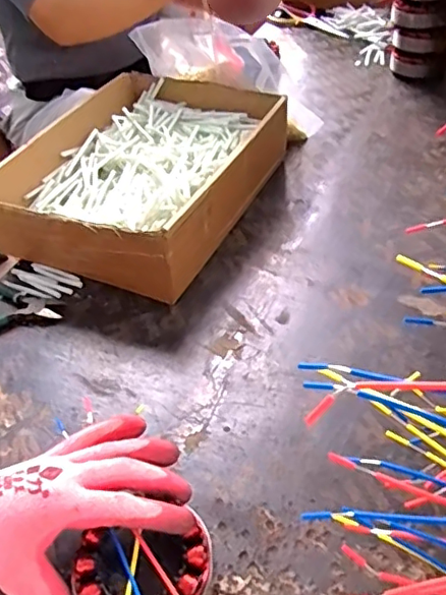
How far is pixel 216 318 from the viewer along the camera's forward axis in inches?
21.92

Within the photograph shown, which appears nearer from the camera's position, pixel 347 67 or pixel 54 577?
pixel 54 577

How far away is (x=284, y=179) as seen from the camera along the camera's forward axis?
73.2cm

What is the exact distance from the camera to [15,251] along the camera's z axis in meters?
0.63

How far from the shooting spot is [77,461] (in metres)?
0.38

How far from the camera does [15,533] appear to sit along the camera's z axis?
13.38 inches

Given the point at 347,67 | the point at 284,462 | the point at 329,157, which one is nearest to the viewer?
the point at 284,462

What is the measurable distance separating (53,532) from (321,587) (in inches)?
6.83

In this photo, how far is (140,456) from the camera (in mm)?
392

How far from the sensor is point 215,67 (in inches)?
29.71

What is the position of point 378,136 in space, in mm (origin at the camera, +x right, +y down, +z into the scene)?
(210, -219, 781)

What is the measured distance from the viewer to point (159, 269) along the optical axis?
0.54 meters

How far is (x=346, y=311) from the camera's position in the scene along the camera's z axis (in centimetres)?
54.9

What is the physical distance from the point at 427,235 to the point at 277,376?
250 millimetres

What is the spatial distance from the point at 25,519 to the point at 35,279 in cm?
31.4

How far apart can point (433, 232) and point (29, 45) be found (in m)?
0.74

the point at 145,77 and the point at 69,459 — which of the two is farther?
the point at 145,77

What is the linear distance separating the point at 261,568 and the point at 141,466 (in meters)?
0.10

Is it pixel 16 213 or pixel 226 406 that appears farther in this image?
pixel 16 213

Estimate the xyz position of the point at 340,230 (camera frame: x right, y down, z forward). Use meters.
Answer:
(0.130, -0.075, 0.641)

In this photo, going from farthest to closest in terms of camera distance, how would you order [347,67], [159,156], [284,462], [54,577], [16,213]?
[347,67]
[159,156]
[16,213]
[284,462]
[54,577]

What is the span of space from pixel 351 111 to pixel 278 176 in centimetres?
19.0

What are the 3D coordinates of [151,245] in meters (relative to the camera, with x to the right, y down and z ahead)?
(-0.066, -0.048, 0.518)
